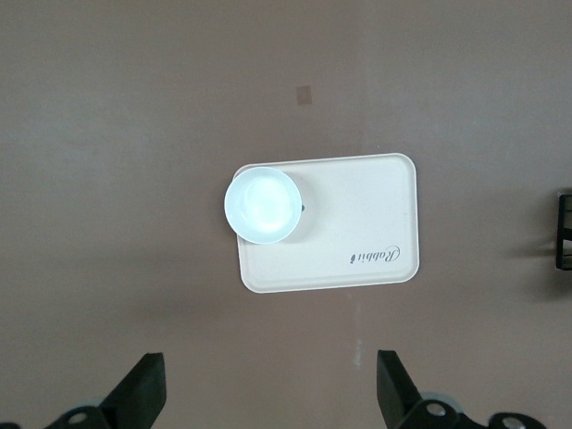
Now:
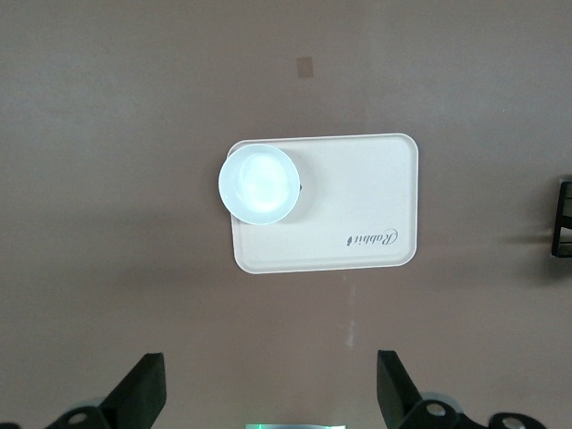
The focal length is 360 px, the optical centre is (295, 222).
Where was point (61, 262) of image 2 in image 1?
[76, 285]
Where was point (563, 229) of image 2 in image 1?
[565, 241]
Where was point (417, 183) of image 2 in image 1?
[417, 201]
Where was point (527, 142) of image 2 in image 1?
[521, 157]
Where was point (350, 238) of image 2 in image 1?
[353, 256]
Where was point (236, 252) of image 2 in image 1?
[242, 272]
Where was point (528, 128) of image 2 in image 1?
[522, 144]
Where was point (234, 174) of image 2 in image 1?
[239, 197]
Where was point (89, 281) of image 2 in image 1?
[102, 303]
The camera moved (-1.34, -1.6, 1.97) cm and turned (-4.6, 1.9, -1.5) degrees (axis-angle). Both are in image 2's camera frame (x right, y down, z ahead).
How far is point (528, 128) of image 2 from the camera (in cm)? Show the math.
In image 1: (522, 144)
Lens distortion: small
With the camera's turn undone = (522, 144) rotated by (4.6, -1.9, 1.5) degrees = (512, 121)
Shift in x = 512 - 528 = -16 px
Pixels from centre = 512 - 295 = 217 px
Depth = (focal length · move right - pixels from centre · move ahead) / shift = (360 · (-1.34) - 217 · 1.97) / (-16) = (-482.4 - 427.49) / (-16) = -909.89 / (-16) = 56.9 cm
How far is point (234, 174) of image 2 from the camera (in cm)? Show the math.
In image 1: (239, 197)
Lens distortion: small
With the camera's turn undone = (239, 197) rotated by (4.6, -1.9, 1.5) degrees = (227, 166)
Shift in y = 166 - 174 = -8 px, too small to triangulate
Estimated depth ≈ 54.3 cm
